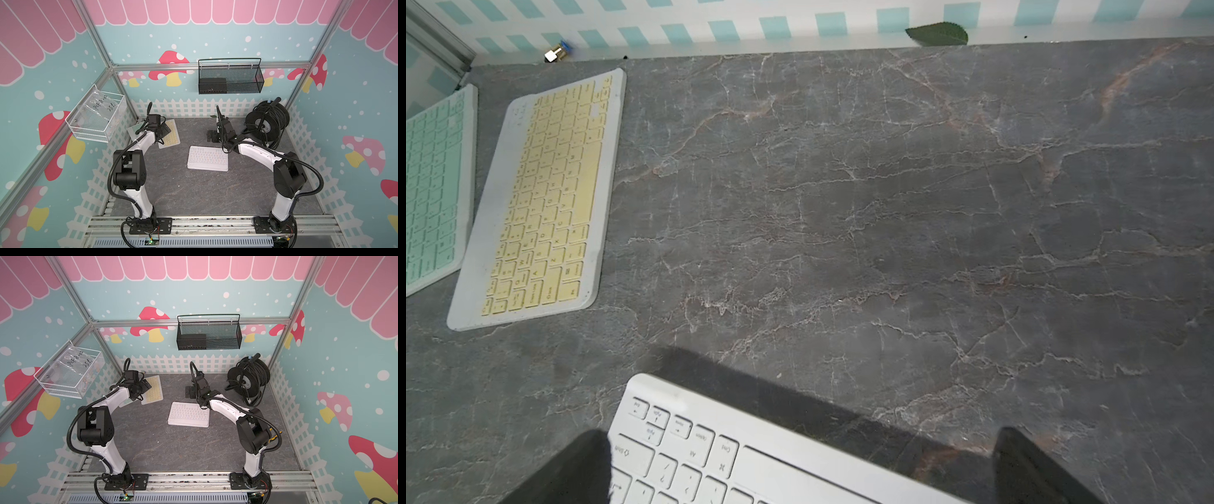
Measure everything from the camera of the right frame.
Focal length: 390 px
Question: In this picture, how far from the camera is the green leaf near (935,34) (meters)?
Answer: 0.365 meters

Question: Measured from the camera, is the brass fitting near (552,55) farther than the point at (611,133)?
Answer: yes

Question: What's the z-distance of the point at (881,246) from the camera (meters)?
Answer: 0.283 meters

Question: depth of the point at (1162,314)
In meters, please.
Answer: 0.231 meters

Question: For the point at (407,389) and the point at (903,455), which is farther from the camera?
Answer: the point at (407,389)

